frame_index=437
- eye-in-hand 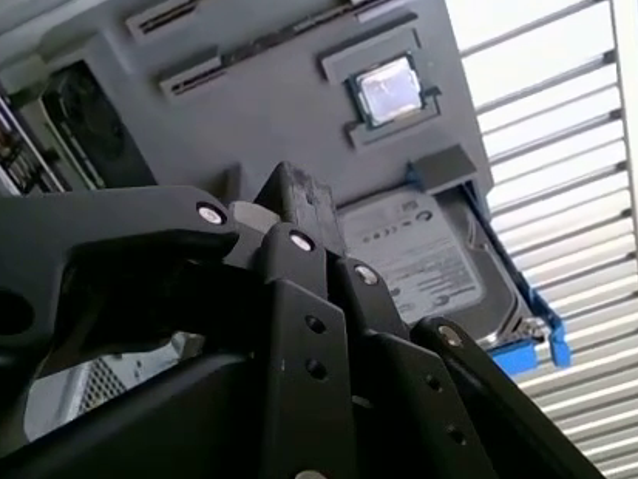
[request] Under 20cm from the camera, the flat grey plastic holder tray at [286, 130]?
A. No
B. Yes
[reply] A
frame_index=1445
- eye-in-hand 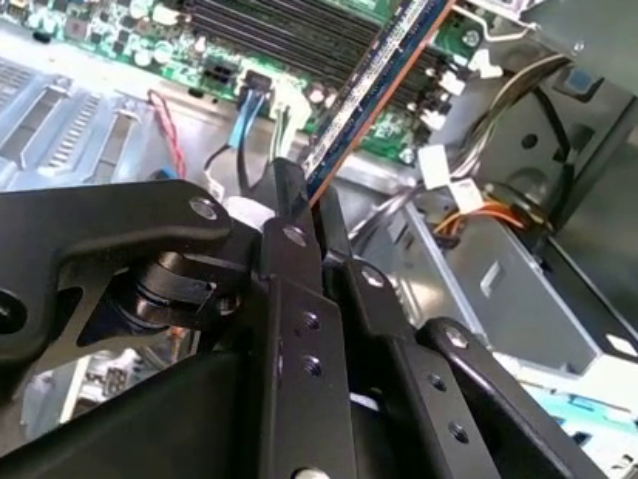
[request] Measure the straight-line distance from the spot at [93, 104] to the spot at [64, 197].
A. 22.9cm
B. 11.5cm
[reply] A
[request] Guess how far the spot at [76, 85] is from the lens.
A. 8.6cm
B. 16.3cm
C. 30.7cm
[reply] C
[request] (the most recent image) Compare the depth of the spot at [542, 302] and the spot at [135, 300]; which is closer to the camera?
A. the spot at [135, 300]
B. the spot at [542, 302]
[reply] A
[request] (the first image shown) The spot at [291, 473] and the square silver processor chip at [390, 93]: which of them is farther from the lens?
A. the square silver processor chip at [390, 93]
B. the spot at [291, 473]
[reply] A
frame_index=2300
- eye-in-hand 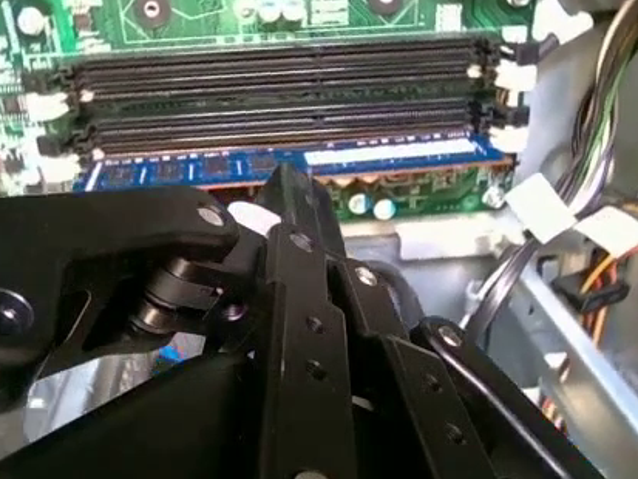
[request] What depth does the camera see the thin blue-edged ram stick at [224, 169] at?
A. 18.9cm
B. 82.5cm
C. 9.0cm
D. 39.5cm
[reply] A
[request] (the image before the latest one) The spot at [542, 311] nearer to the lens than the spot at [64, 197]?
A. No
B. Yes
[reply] A
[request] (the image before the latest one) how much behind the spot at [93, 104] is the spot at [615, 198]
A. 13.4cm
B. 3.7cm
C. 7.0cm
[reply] C
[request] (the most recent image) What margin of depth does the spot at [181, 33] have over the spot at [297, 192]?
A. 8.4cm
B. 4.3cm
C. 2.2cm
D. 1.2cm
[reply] B
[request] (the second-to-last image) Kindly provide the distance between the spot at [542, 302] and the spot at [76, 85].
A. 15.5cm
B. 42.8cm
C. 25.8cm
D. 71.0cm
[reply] C
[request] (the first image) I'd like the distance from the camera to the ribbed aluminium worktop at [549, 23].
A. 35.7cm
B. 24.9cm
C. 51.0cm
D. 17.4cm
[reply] A
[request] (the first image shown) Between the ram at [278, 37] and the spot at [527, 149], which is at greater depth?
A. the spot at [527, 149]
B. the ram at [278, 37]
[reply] A
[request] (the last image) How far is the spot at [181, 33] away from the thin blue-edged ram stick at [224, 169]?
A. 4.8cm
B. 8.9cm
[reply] A
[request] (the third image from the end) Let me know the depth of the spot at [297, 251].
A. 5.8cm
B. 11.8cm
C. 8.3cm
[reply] B
